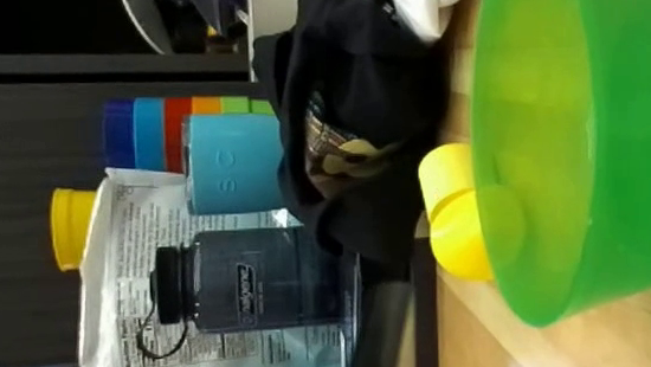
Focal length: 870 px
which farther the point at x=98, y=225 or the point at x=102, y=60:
The point at x=102, y=60.
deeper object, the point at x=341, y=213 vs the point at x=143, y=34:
The point at x=143, y=34.
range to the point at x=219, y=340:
79 centimetres.
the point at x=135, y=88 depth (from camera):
121 centimetres.
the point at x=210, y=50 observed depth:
127 centimetres.
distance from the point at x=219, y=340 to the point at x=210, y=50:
59 centimetres.
